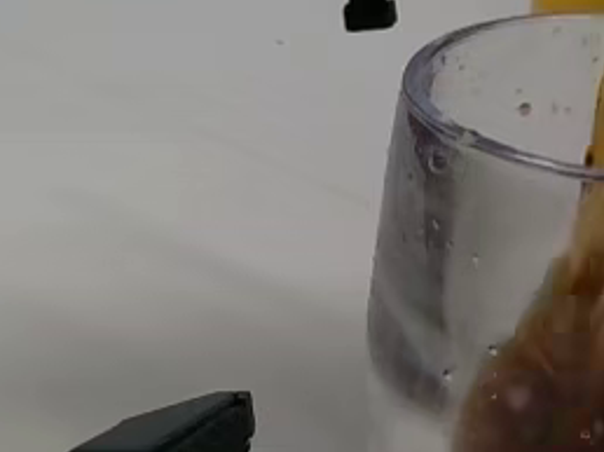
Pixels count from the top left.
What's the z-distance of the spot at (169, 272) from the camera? 39.4 centimetres
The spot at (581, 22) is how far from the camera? 14.6 centimetres
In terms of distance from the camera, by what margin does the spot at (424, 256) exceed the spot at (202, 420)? 3.6 centimetres
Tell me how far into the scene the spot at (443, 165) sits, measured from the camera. 11.9 centimetres
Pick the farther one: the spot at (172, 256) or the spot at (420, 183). the spot at (172, 256)
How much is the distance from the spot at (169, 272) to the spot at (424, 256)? 27.8 centimetres
